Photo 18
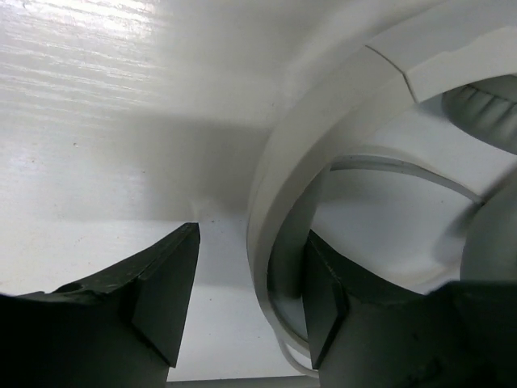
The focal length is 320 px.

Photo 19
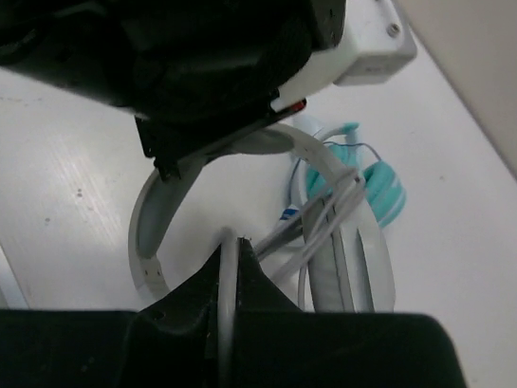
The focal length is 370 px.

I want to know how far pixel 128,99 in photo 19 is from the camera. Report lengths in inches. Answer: 5.6 inches
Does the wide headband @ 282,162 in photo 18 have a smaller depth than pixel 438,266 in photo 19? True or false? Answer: True
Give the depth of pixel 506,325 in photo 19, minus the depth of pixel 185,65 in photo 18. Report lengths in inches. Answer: 15.2 inches
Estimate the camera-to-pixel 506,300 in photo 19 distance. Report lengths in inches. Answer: 20.8 inches
